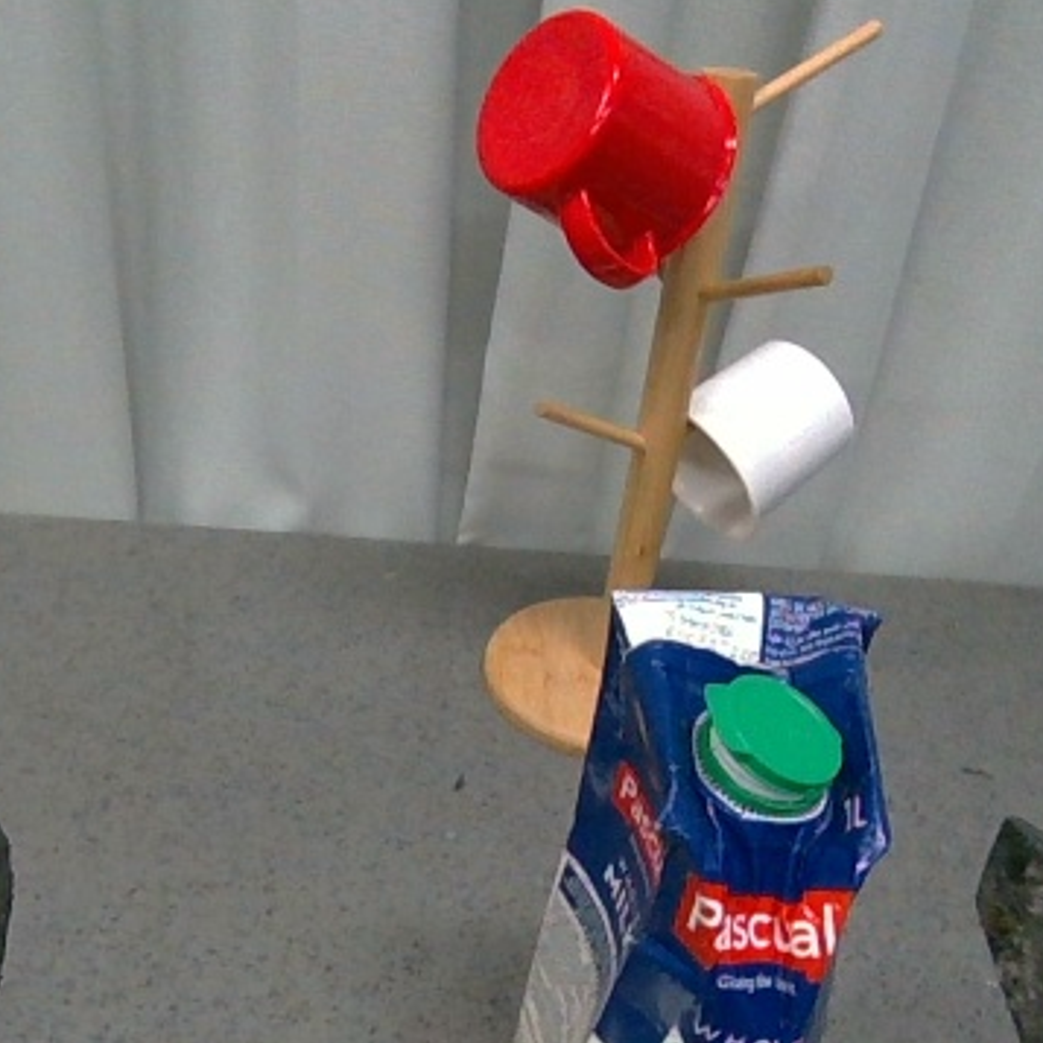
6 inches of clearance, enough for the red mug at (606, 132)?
yes
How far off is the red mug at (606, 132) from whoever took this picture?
~39.1 centimeters
